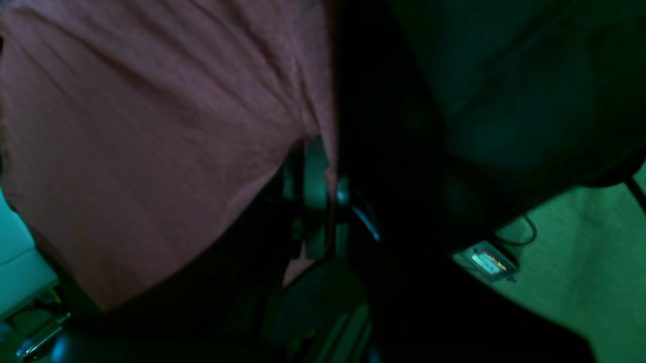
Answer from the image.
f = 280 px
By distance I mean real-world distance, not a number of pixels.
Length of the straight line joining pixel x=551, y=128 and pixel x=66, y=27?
0.300 metres
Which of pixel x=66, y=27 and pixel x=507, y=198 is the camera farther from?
pixel x=66, y=27
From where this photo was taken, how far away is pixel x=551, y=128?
0.096 metres
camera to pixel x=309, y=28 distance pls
0.107 metres
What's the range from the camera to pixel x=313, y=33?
0.107 metres
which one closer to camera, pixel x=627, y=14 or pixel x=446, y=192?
pixel x=627, y=14
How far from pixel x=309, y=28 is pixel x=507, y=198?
0.104 metres
